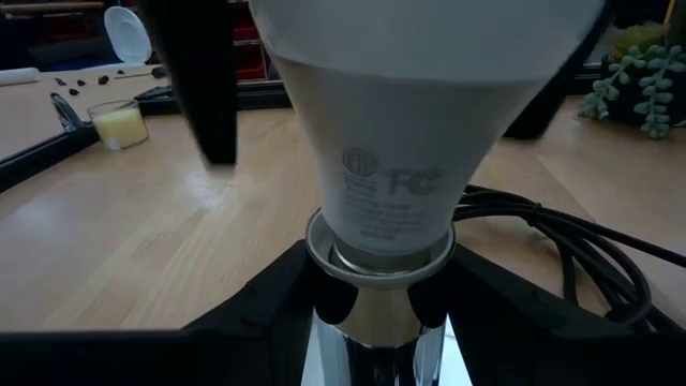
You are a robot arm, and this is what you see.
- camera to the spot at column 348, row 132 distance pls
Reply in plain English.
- In this image, the depth of the spot at column 348, row 132 is roughly 0.060 metres.
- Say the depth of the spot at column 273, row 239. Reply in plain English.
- Looking through the camera, the spot at column 273, row 239 is about 0.223 metres away.
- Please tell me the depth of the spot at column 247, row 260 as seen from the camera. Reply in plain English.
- In this image, the depth of the spot at column 247, row 260 is roughly 0.208 metres.
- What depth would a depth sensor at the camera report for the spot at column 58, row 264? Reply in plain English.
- The spot at column 58, row 264 has a depth from the camera of 0.217 metres.
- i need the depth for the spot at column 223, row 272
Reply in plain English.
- The estimated depth of the spot at column 223, row 272 from the camera is 0.199 metres.
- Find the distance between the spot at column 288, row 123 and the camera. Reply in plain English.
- The camera sees the spot at column 288, row 123 at a depth of 0.437 metres.
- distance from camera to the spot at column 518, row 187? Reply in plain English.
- The range from the camera to the spot at column 518, row 187 is 0.266 metres.
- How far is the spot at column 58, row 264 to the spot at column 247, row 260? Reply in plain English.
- From the spot at column 58, row 264 to the spot at column 247, row 260 it is 0.123 metres.
